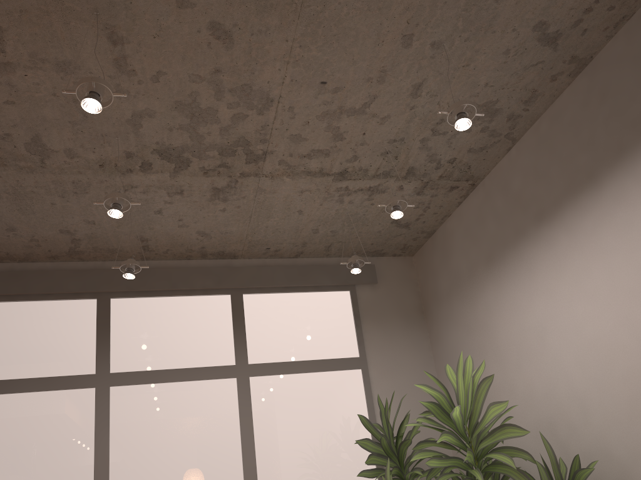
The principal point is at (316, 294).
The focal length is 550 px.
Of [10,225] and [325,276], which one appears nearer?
[10,225]

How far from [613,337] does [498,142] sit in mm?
1397

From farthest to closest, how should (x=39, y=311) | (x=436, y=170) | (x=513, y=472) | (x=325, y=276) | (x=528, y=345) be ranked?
(x=325, y=276) > (x=39, y=311) > (x=436, y=170) > (x=528, y=345) > (x=513, y=472)

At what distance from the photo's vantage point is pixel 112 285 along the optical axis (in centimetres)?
426

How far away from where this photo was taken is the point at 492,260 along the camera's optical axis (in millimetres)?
3784

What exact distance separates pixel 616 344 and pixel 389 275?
234 cm

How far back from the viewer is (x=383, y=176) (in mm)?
3667

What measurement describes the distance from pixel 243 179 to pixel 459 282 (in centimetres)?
184

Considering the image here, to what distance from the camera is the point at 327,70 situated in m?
2.69

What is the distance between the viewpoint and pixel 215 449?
13.2ft

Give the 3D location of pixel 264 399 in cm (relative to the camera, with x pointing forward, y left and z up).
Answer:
(425, 40, -81)

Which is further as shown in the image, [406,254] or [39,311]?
[406,254]

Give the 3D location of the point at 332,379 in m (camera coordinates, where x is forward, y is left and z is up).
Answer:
(4.43, -0.12, -0.69)

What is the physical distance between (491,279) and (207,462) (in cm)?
240

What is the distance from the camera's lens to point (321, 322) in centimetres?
459

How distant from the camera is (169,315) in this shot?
432 cm

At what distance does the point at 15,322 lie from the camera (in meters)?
4.04

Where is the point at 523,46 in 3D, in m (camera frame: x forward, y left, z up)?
(2.69, -1.01, 1.21)

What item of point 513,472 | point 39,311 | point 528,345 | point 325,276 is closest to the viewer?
point 513,472

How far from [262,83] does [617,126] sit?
1.75m

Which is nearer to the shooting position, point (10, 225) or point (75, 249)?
point (10, 225)

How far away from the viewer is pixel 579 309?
2.99 meters

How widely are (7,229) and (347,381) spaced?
106 inches
